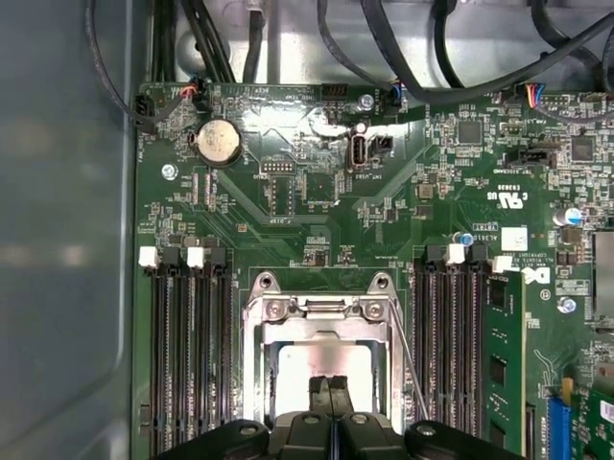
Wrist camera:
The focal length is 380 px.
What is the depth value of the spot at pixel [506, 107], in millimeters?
190
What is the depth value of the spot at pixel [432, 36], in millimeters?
202
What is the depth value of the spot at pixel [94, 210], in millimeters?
148
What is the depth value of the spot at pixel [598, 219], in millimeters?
189
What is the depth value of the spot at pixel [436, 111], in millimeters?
188
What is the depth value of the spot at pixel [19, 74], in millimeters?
104
